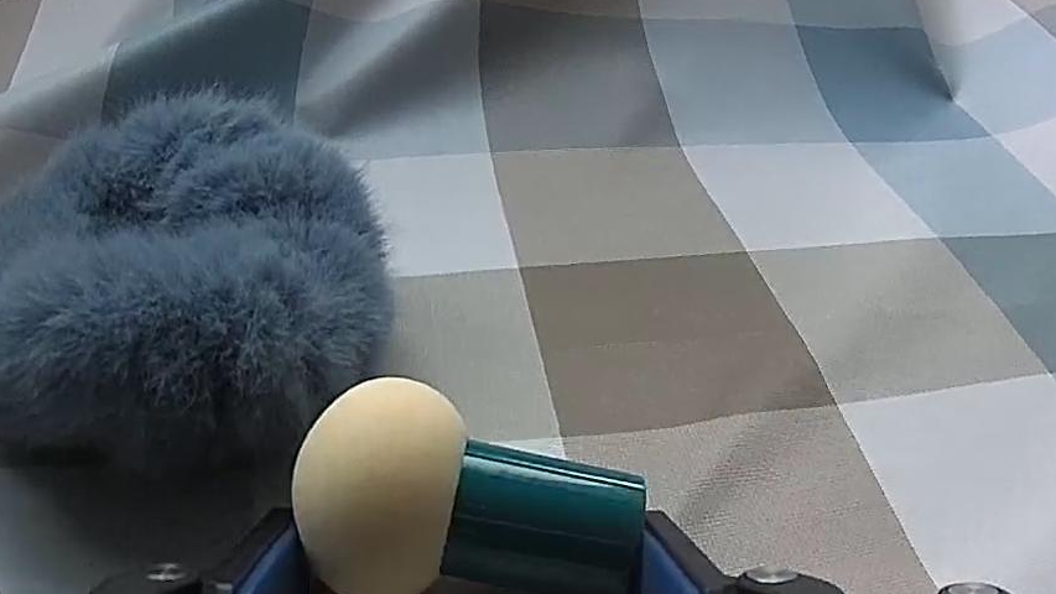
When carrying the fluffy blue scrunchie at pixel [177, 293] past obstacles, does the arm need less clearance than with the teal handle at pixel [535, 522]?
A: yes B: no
B
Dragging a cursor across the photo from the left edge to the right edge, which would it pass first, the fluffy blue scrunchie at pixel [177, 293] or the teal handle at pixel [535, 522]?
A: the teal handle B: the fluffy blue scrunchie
B
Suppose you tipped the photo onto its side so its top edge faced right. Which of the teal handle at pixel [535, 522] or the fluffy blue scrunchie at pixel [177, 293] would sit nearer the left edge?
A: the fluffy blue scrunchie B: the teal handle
B
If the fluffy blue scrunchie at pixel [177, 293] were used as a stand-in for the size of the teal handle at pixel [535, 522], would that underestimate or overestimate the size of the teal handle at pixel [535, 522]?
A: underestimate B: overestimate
B
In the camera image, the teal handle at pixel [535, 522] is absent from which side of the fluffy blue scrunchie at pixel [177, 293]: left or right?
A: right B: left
B
